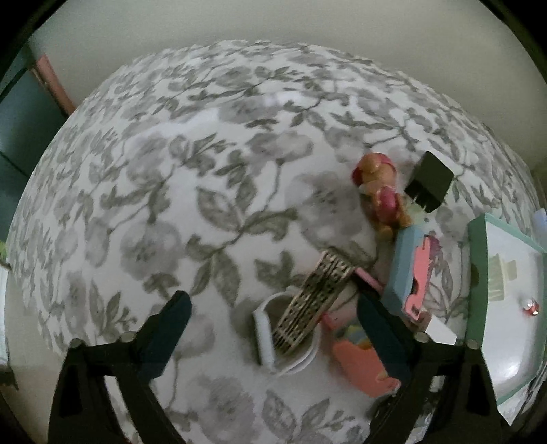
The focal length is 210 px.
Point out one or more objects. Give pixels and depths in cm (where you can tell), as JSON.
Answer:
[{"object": "white band", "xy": [265, 338]}, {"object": "pink cutter", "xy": [359, 365], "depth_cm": 10.5}, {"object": "patterned metal bar", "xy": [315, 304], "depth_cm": 12.1}]

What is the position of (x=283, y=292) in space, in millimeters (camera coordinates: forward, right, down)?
(141, 7, 40)

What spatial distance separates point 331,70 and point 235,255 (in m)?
0.315

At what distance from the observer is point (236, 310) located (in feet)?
0.480

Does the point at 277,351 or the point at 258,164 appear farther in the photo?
the point at 258,164

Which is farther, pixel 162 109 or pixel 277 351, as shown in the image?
pixel 162 109

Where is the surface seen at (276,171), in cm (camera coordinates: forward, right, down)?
(18.4, 0.3, -5.7)

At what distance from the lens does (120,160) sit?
20.1cm

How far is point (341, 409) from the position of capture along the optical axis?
0.381 ft

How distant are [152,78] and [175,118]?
203 millimetres

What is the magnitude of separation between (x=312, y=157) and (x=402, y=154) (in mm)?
107

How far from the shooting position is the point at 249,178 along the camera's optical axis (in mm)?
182

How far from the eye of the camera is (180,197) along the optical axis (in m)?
0.178

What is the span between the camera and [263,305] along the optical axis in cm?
13.3

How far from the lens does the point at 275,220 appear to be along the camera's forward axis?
16.8 cm

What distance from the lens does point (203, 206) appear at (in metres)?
0.174

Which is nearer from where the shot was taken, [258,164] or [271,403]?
[271,403]

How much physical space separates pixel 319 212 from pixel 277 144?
83mm
